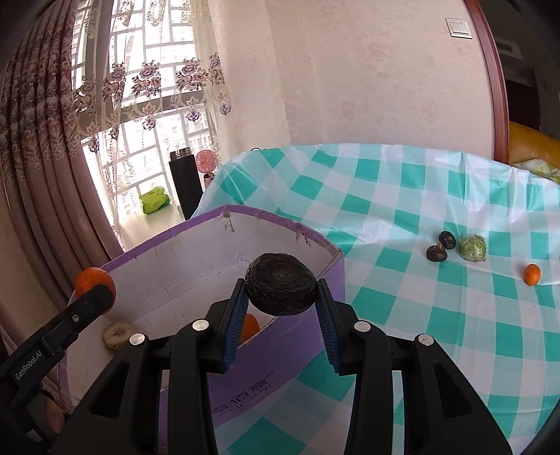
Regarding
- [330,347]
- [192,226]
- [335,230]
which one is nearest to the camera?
[330,347]

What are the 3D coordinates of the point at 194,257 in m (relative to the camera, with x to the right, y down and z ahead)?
(-0.153, 0.044, 0.359)

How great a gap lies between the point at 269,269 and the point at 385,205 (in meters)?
0.398

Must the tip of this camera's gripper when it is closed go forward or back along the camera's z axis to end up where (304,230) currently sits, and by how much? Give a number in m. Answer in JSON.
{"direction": "forward", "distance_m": 0.125}

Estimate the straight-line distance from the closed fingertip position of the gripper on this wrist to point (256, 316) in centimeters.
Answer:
18.2

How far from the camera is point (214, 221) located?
0.362 meters

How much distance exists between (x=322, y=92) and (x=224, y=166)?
771 mm

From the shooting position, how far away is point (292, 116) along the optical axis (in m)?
0.801

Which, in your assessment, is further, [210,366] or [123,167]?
[123,167]

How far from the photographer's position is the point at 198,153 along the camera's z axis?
732 millimetres

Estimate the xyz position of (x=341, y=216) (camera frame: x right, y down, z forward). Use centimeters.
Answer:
(11.9, -3.1, 41.4)

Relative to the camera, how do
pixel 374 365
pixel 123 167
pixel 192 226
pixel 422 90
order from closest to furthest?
pixel 374 365, pixel 192 226, pixel 422 90, pixel 123 167

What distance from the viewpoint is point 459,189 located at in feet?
1.113

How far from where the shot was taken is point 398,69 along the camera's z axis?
566mm

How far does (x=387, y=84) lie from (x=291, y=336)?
3.022 feet

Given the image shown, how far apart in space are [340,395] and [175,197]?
1019mm

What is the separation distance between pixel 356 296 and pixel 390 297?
0.168ft

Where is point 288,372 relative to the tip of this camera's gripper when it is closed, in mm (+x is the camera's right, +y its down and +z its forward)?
(7, 105, 57)

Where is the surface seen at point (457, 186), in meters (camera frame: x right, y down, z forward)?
(0.378, -0.098, 0.341)

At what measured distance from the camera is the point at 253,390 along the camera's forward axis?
157 millimetres

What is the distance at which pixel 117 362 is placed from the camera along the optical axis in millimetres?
49

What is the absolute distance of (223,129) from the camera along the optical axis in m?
1.048

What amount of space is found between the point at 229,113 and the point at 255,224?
89.3 centimetres

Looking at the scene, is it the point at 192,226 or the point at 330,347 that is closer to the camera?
the point at 330,347

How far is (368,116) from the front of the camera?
2.521ft

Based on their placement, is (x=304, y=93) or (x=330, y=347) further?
(x=304, y=93)

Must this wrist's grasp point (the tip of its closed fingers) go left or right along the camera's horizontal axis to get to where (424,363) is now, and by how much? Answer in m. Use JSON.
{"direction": "right", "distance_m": 0.049}
